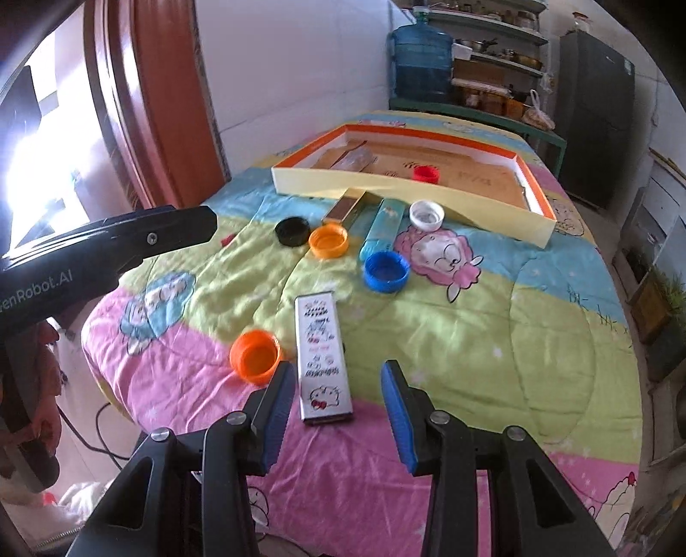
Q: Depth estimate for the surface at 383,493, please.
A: 4in
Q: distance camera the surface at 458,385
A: 5in
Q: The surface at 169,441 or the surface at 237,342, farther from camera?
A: the surface at 237,342
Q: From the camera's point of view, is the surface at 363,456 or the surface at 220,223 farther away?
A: the surface at 220,223
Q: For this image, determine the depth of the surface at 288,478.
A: 4in
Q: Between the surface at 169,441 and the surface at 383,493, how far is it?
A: 4in
